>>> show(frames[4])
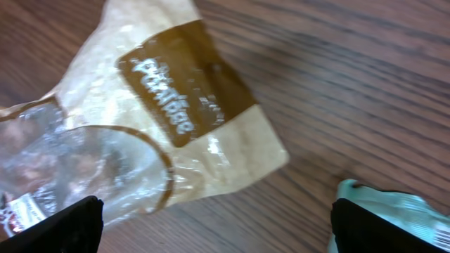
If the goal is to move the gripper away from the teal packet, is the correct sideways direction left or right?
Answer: left
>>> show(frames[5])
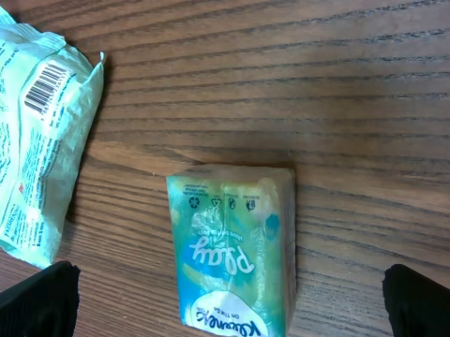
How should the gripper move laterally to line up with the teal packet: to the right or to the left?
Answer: left
